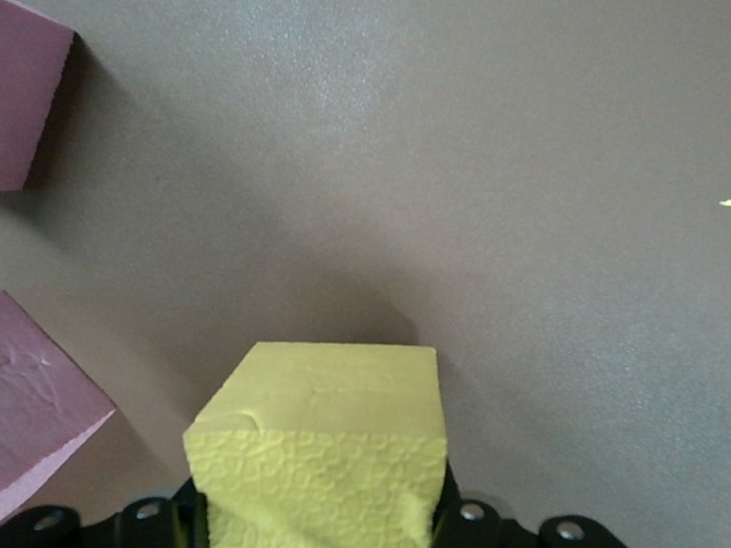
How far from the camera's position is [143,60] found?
17.8cm

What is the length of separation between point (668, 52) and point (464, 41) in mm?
62

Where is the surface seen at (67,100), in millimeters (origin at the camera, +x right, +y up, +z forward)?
(-103, 60, 182)

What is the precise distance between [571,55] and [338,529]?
15.1 centimetres

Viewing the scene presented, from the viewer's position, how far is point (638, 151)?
0.168 m

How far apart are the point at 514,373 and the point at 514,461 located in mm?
33

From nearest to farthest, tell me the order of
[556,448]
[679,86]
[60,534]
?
[60,534] → [679,86] → [556,448]

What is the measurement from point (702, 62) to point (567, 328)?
0.092m

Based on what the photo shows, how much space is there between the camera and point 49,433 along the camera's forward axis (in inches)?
6.67

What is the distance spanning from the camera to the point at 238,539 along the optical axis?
124mm

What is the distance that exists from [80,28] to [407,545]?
0.619ft

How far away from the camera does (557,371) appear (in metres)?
0.182

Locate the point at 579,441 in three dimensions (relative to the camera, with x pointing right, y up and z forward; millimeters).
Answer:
(76, -59, 186)

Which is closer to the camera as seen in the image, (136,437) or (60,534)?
(60,534)

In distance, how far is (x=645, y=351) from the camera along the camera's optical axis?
0.585 feet

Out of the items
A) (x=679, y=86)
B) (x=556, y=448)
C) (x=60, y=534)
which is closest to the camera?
(x=60, y=534)

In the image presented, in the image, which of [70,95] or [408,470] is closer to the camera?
[408,470]

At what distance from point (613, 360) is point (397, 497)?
0.331 feet

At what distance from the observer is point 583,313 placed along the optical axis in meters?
0.178

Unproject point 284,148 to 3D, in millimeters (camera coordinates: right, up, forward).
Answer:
(-27, 42, 178)

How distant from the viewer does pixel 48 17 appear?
0.178m

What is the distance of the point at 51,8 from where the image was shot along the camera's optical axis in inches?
6.99

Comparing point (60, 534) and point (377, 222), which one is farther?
point (377, 222)
